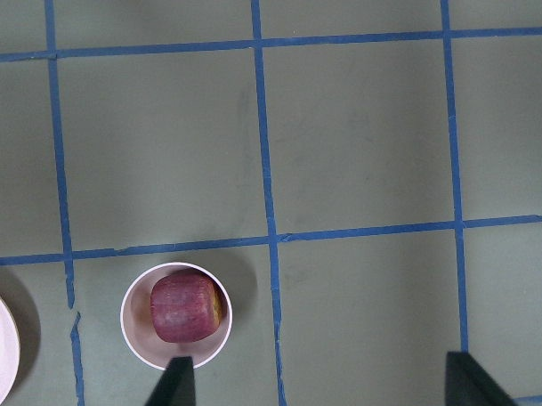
Q: Which way to the bowl at [155, 352] from the tool tip, left or right? Use a full sentence.
A: To line up with the bowl at [155, 352], the gripper must shift left.
Q: Ignoring left-right and up-down, how far ahead of the fingers along the approach axis is the bowl at [155, 352]? No need to be exact. Use a full sentence.
A: Along where the gripper points, the separation between its tips and the bowl at [155, 352] is 0.30m.
